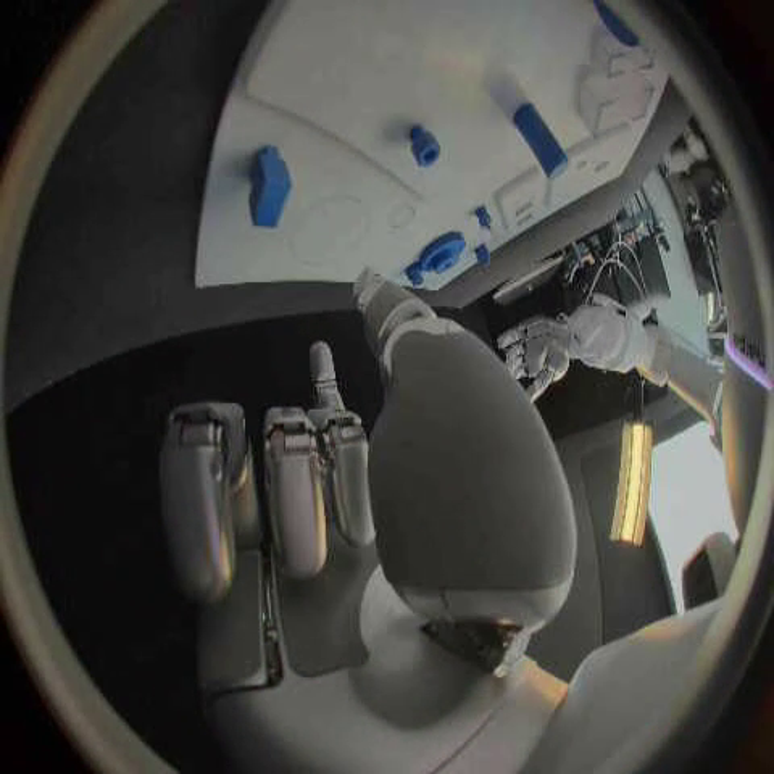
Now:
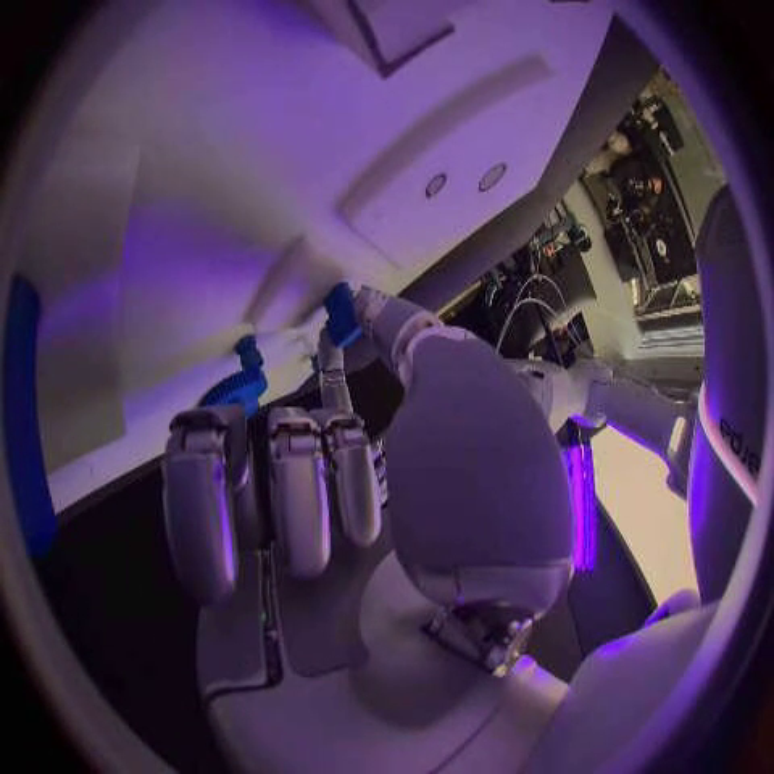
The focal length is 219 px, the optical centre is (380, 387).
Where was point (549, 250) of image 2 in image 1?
[629, 239]
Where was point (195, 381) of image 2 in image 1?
[450, 218]
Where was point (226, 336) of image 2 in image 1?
[483, 197]
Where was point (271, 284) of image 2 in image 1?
[516, 181]
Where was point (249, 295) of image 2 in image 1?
[506, 181]
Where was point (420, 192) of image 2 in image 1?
[574, 166]
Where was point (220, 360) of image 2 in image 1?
[466, 212]
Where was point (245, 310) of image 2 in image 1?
[499, 188]
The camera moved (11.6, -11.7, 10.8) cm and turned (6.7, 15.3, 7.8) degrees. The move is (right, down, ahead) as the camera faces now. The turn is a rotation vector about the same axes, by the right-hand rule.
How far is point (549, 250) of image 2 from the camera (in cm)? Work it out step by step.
Same point in image 1: (629, 239)
Lens distortion: too large to triangulate
Depth by eye ≈ 97.9 cm
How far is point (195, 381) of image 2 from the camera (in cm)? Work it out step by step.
Same point in image 1: (450, 218)
Lens distortion: too large to triangulate
Depth by eye ≈ 11.0 cm
